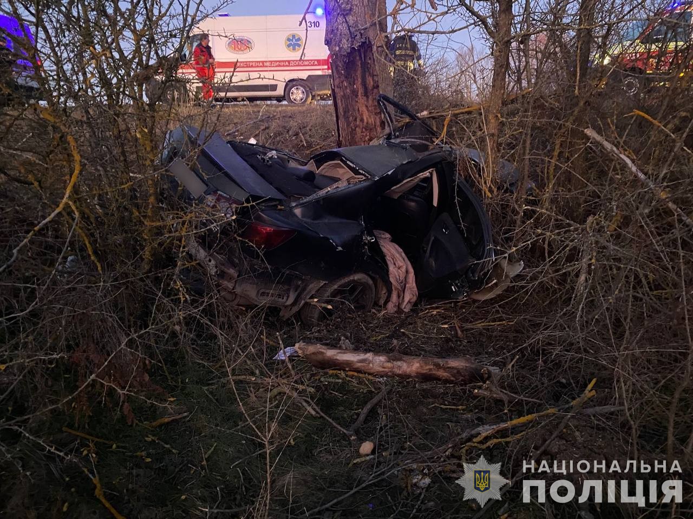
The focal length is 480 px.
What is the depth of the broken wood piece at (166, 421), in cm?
270.3
